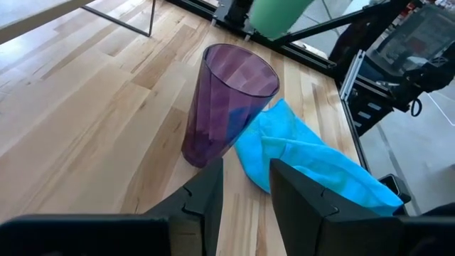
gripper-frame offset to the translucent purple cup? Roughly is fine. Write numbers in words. Left: nineteen millimetres / up: four millimetres / forward: one hundred thirty-six millimetres.
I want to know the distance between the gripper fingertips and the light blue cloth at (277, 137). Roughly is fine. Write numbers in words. Three hundred twenty-eight millimetres.
